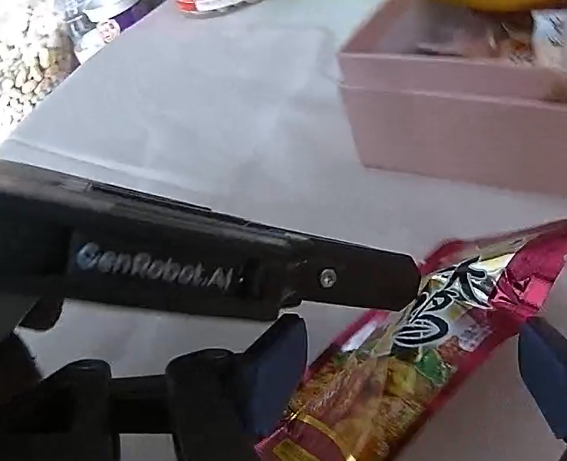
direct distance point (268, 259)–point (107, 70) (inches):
17
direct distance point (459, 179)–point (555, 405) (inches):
7
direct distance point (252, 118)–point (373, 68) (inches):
5
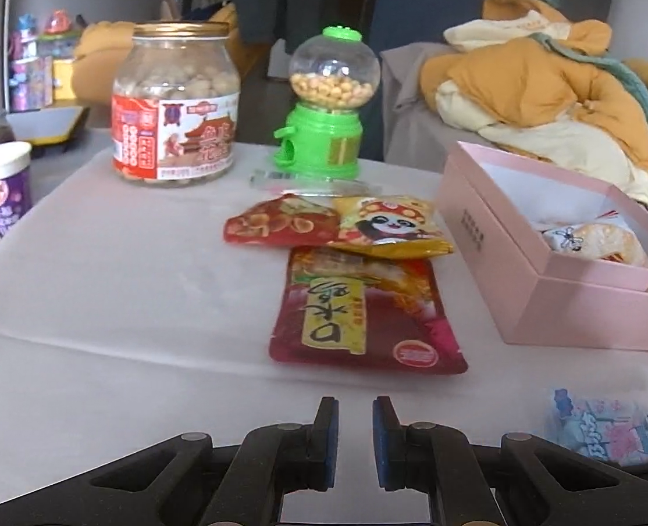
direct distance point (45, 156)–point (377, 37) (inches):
48
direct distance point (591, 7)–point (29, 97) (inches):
124
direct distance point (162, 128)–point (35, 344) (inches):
8
